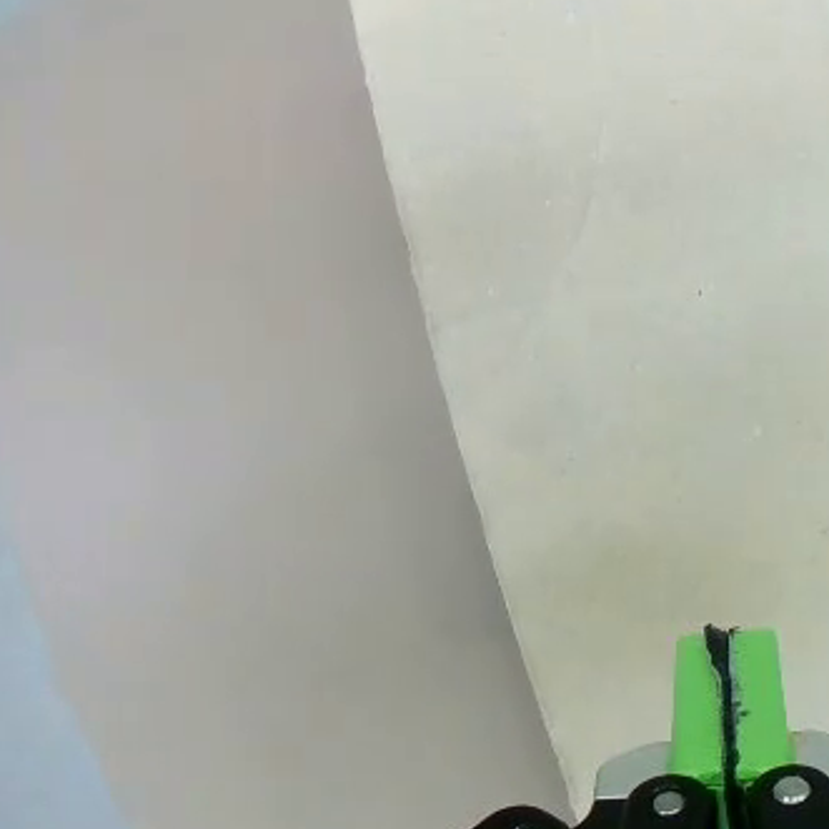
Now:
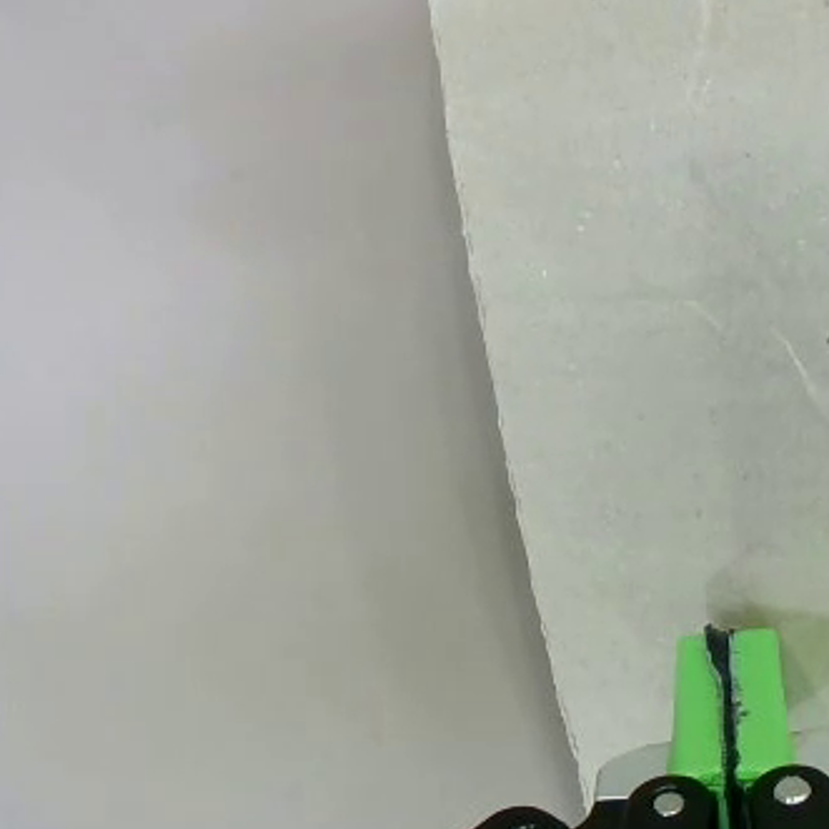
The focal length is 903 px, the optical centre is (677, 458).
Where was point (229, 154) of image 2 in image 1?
[390, 246]
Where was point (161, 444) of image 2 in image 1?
[347, 431]
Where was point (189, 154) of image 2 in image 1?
[364, 247]
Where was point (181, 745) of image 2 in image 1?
[348, 655]
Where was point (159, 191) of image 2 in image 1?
[345, 271]
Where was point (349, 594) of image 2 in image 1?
[472, 519]
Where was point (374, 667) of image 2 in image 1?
[489, 570]
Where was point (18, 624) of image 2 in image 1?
[227, 578]
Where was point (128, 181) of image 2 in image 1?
[324, 266]
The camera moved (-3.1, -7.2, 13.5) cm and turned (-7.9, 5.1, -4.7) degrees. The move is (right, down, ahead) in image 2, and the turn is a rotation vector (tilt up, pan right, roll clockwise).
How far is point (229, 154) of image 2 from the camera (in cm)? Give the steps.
In image 1: (390, 246)
Lens distortion: too large to triangulate
Depth: about 19.6 cm
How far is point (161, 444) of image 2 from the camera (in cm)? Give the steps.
In image 1: (347, 431)
Lens distortion: too large to triangulate
Depth: about 22.4 cm
